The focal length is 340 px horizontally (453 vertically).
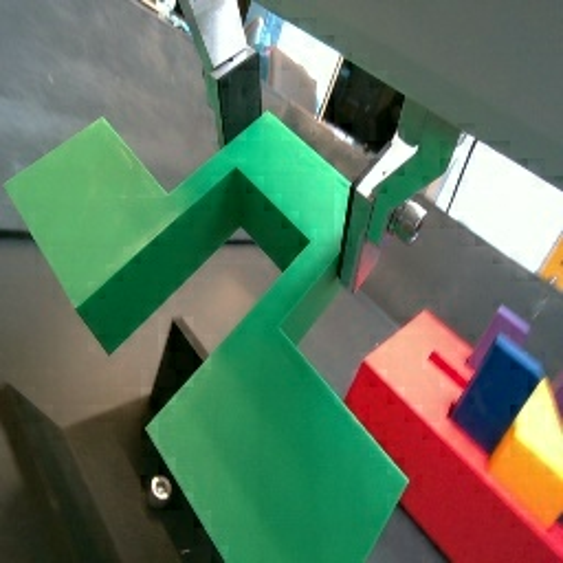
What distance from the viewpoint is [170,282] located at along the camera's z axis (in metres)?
0.149

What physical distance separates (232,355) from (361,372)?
172mm

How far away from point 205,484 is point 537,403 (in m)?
0.305

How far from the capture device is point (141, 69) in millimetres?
368

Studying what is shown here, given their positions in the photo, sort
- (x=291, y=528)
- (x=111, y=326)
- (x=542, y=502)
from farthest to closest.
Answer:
(x=542, y=502) > (x=111, y=326) > (x=291, y=528)

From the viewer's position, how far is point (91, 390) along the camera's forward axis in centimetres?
19.6

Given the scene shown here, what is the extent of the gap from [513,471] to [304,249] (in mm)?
197

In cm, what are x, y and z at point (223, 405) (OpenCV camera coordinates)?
(-1.6, 2.9, 10.5)

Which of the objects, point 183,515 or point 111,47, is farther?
point 111,47

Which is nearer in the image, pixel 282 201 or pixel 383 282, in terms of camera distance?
pixel 282 201

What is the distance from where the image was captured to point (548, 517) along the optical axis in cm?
21.1

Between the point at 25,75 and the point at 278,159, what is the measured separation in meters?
0.252

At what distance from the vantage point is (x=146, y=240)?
0.428 feet

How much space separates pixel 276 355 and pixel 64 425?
0.131m

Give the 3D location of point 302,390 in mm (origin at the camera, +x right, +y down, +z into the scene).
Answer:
(8, 26, 108)

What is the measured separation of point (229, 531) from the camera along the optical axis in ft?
0.301

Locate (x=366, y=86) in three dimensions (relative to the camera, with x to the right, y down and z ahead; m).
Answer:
(0.745, -1.196, 2.802)

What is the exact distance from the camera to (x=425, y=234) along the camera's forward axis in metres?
0.521

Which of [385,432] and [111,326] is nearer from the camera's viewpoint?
[111,326]

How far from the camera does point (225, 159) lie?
14.8cm

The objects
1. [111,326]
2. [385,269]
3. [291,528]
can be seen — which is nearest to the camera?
[291,528]

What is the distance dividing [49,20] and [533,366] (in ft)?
1.423

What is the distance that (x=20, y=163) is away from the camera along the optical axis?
0.854ft
